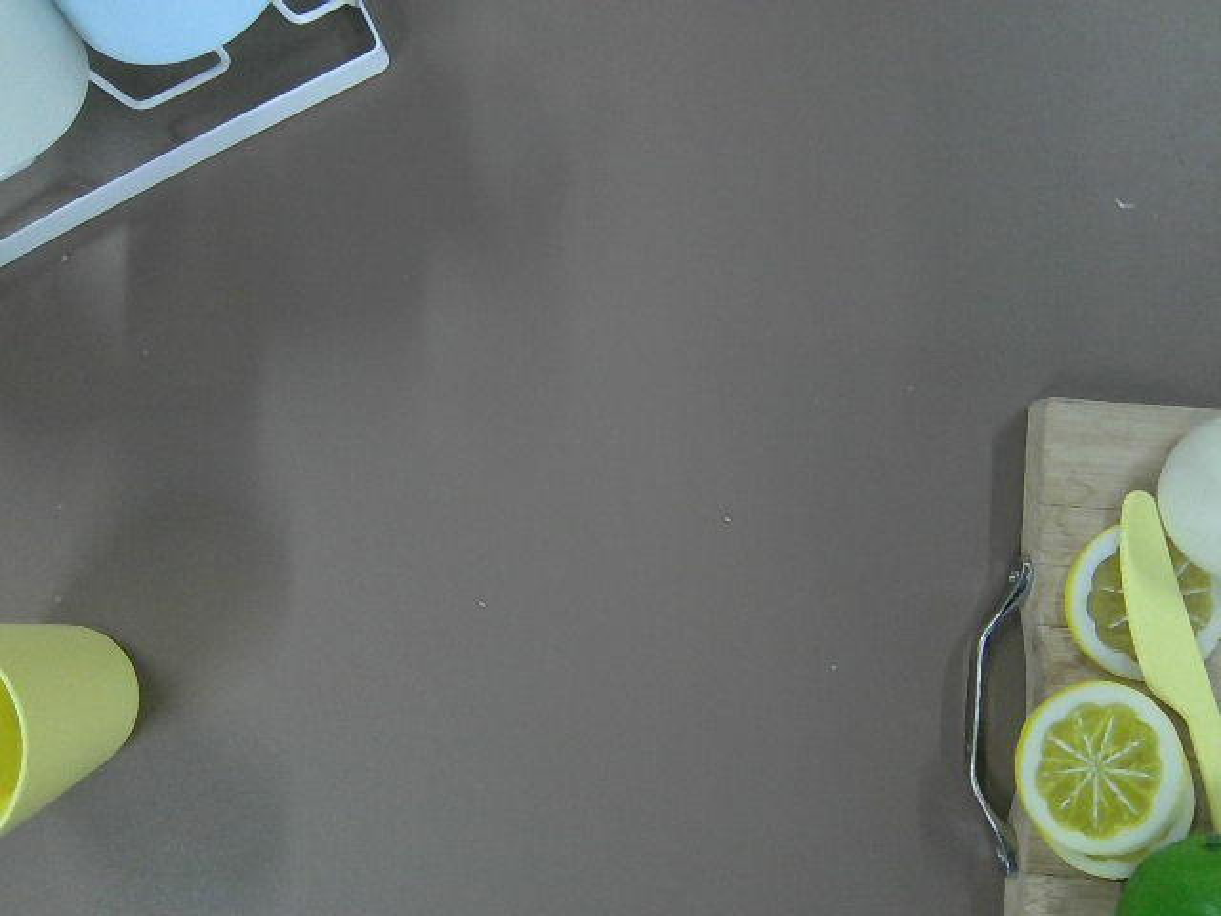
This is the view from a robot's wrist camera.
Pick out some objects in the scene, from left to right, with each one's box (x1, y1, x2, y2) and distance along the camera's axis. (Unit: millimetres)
- yellow cup: [0, 624, 139, 834], 300 mm
- white cup: [0, 0, 88, 179], 260 mm
- white dish rack: [0, 0, 389, 267], 360 mm
- wooden cutting board: [1004, 399, 1221, 916], 330 mm
- lemon slice: [1015, 681, 1190, 857], 306 mm
- lemon slice: [1049, 779, 1196, 880], 307 mm
- lemon slice: [1065, 525, 1221, 681], 322 mm
- yellow knife: [1120, 490, 1221, 830], 315 mm

